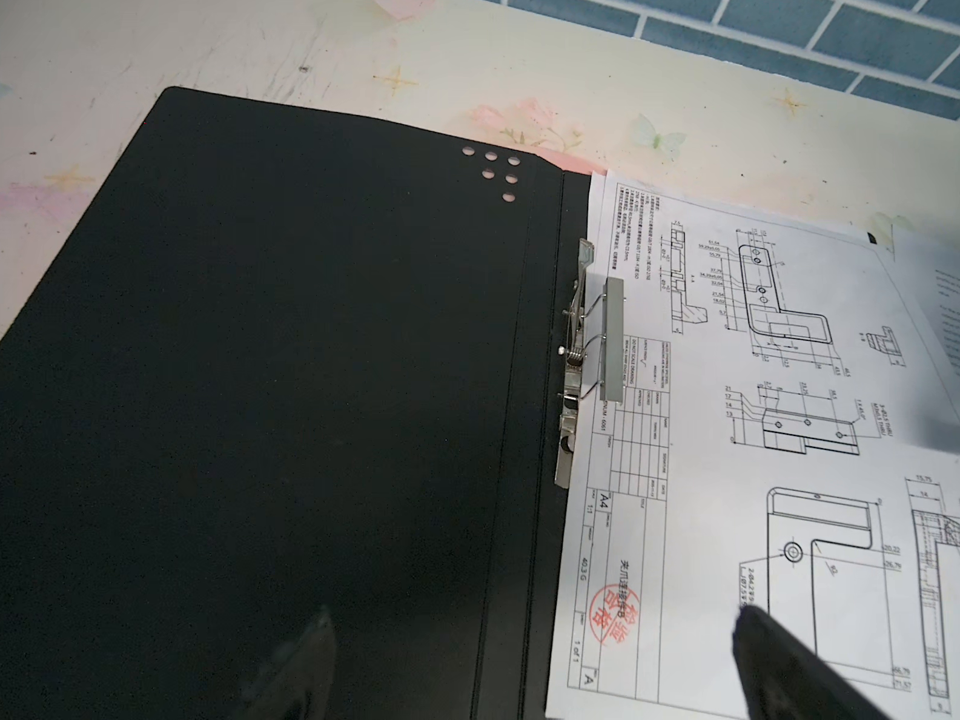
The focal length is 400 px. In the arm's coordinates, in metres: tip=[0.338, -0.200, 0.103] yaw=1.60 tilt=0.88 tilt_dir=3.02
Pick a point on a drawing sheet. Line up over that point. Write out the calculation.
Drawing sheet: pixel (774, 481)
Where the gripper would land: (488, 599)
Offset right in the image: about 0.154 m
Offset up in the image: about 0.050 m
Image right, in the arm's axes = (cos(yaw), sin(yaw)) = (cos(1.60), sin(1.60)) = (-0.029, 1.000)
Image up, in the arm's axes = (-sin(yaw), cos(yaw)) = (-1.000, -0.029)
Move = offset right * image right + offset up * image up = 0.154 * (-0.029, 1.000) + 0.050 * (-1.000, -0.029) = (-0.054, 0.153) m
Target = tip + move = (0.338, -0.200) + (-0.054, 0.153) = (0.284, -0.047) m
Distance to move = sqrt((-0.054)^2 + 0.153^2) = 0.162 m
Lined up before the move (within 0.02 m)? 0.162 >= 0.02, so no
